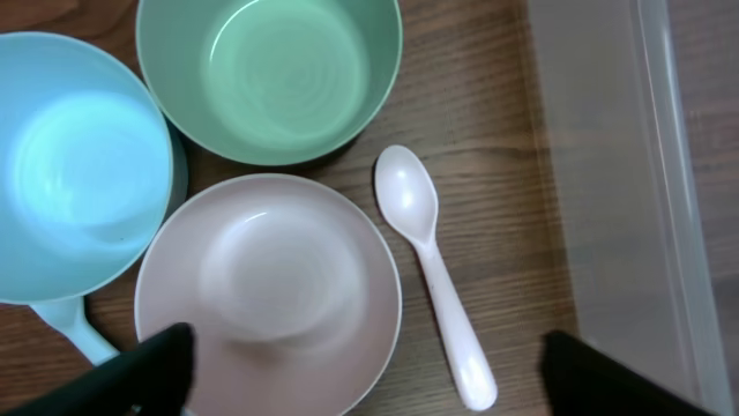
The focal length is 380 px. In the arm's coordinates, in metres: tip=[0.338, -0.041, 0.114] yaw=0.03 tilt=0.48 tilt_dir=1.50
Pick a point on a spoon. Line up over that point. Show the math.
Spoon: at (404, 185)
Where the gripper would land: (357, 272)
Offset right in the picture ~ 0.025 m
Offset up in the picture ~ 0.049 m
Picture right, in the arm's axes = (cos(yaw), sin(yaw)) = (cos(0.03), sin(0.03)) = (1.000, 0.030)
Picture up, in the arm's axes = (-sin(yaw), cos(yaw)) = (-0.030, 1.000)
Move = offset right * picture right + offset up * picture up = 0.025 * (1.000, 0.030) + 0.049 * (-0.030, 1.000) = (0.024, 0.050) m
Goal = tip + move = (0.338, -0.041) + (0.024, 0.050) = (0.362, 0.009) m
Distance to move = sqrt(0.024**2 + 0.050**2) = 0.055 m
Lined up already (within 0.02 m)? 0.055 >= 0.02, so no
